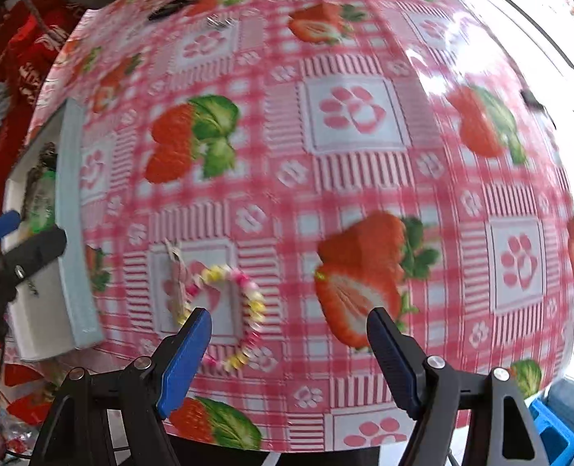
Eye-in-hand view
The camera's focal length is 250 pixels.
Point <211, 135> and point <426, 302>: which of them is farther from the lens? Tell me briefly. The more distant is point <211, 135>.
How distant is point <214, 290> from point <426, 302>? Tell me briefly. They're about 14.0 cm apart.
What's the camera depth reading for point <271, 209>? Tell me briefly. Around 16.2 cm.
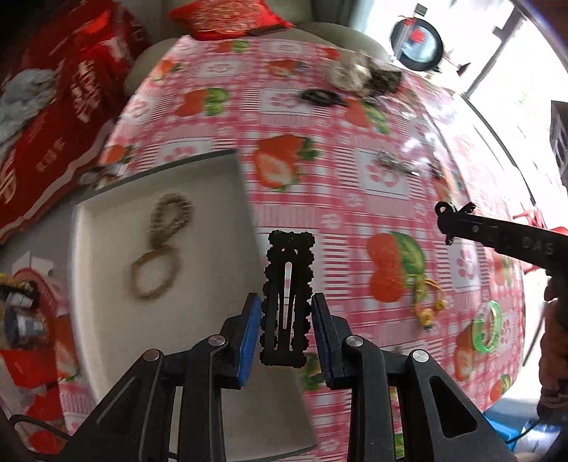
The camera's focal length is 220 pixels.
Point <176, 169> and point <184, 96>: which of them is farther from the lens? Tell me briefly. The more distant is point <184, 96>.
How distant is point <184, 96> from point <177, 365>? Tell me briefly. They're about 37.0 cm apart.
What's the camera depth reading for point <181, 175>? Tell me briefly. Around 20.5 cm.
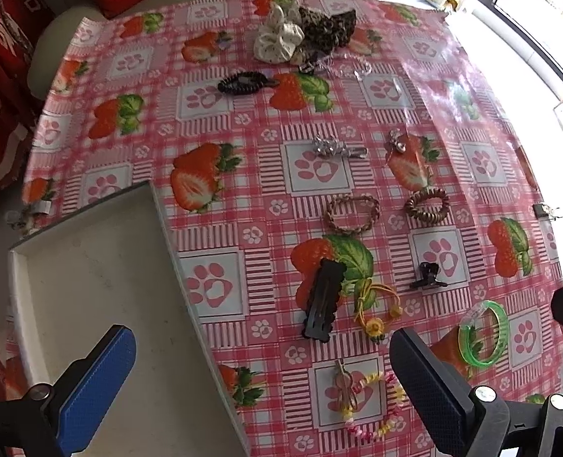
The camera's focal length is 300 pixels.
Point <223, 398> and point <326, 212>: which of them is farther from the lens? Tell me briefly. The more distant is point <326, 212>.
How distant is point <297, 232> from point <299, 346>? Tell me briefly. They're about 11.4 cm apart.
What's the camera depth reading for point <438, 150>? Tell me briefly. Around 35.4 cm.
